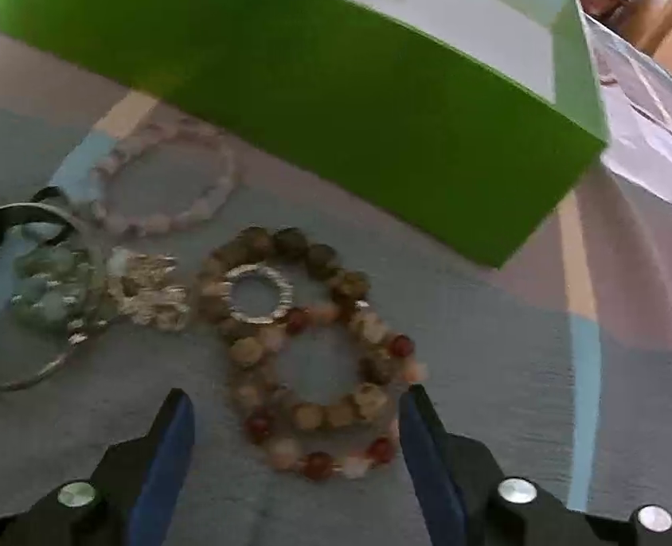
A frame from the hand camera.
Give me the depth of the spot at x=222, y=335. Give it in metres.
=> roughly 0.14 m
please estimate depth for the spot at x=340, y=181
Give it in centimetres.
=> roughly 19 cm
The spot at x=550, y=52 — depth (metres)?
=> roughly 0.26 m
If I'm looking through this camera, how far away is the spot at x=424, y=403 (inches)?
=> roughly 4 in
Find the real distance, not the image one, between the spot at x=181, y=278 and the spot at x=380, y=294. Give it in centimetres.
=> roughly 7 cm
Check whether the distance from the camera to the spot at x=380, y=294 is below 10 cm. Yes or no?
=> no
